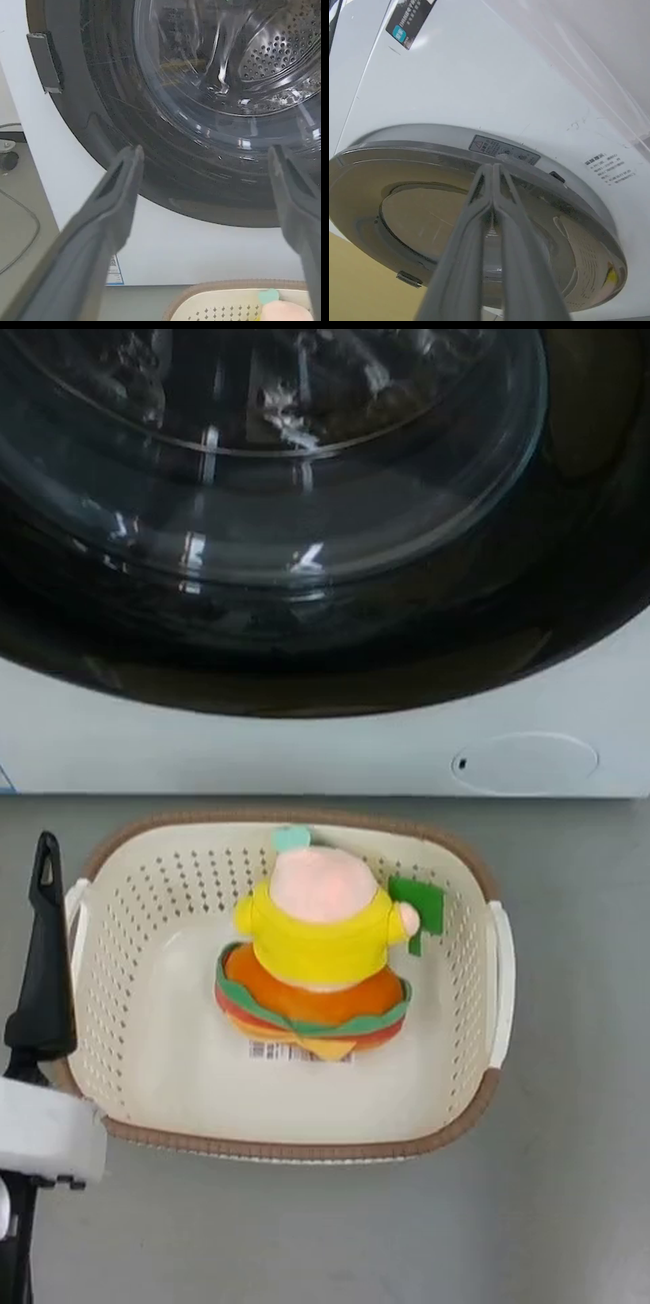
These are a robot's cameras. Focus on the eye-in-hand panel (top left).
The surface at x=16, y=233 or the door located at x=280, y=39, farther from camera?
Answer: The surface at x=16, y=233
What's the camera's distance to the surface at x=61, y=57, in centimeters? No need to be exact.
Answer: 33 centimeters
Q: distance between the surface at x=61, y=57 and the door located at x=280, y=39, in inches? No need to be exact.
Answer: 10 inches
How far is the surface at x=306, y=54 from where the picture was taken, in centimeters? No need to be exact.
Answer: 36 centimeters
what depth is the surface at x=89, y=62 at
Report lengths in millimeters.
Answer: 336 millimeters
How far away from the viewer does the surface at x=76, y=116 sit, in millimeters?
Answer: 370 millimeters
